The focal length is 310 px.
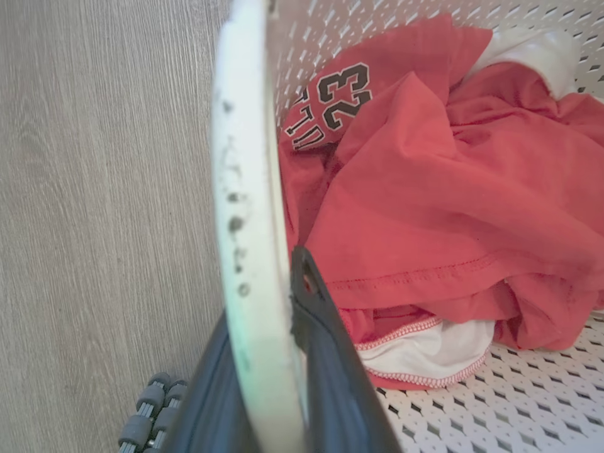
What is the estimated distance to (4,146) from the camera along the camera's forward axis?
318 millimetres

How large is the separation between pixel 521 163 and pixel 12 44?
518 millimetres

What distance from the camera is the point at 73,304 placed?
0.343 m

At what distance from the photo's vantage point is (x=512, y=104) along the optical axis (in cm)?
19.4

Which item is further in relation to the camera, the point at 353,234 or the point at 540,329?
the point at 540,329

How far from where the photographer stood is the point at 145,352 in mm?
359

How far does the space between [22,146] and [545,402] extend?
1.685 feet

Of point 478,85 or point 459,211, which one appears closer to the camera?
point 459,211

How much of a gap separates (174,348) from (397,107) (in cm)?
36.4

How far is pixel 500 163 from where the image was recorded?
16.8 centimetres

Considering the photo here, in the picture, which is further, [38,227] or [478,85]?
[38,227]

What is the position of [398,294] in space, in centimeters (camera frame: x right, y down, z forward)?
(4.9, 3.5, 16.0)

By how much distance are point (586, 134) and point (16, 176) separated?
0.526 metres

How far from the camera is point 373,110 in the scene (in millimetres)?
151

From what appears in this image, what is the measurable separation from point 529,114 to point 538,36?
0.053m

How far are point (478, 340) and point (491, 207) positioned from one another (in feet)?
0.304

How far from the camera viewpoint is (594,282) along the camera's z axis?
0.170 m

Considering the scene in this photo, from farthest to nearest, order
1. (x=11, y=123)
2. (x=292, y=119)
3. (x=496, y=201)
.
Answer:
(x=11, y=123)
(x=292, y=119)
(x=496, y=201)

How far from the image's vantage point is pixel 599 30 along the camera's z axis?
189mm

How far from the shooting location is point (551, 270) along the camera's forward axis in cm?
17.0

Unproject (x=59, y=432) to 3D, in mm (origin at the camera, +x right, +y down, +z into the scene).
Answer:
(-295, 252, 350)

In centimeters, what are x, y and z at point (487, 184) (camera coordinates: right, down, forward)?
(8.4, -2.0, 14.0)

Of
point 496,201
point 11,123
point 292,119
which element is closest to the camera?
point 496,201
